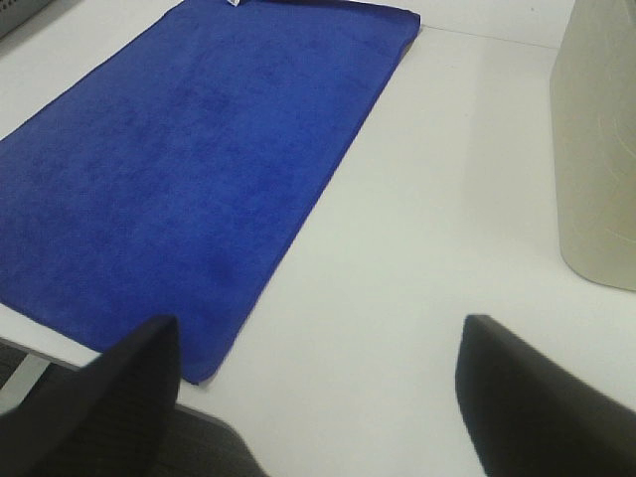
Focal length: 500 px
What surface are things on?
A white tabletop
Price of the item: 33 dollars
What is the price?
The price is 33 dollars.
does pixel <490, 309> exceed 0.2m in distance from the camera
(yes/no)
Yes
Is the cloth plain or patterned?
Plain, with no pattern
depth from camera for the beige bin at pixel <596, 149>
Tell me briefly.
Roughly 0.380m.
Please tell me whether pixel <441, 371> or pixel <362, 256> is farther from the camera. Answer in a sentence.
Pixel <362, 256> is farther.
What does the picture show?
A blue cloth lies flat on a white table, with part of a beige container at the right and dark gripper fingers in the foreground.
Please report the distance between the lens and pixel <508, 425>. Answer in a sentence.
It's about 0.095m away.
